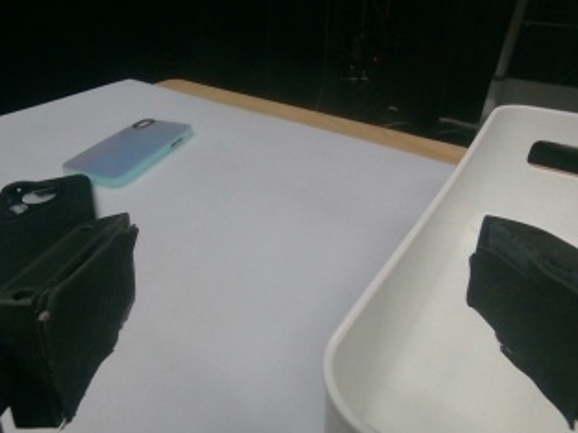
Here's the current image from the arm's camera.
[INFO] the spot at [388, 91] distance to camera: 216 cm.
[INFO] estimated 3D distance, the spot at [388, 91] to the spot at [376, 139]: 178 cm.
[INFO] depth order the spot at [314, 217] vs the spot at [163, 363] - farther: The spot at [314, 217].
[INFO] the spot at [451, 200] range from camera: 21 cm.
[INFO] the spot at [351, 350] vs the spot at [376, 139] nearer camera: The spot at [351, 350].
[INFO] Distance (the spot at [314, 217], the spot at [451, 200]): 14 cm.
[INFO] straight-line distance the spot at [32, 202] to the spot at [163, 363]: 21 cm.
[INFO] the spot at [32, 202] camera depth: 33 cm.
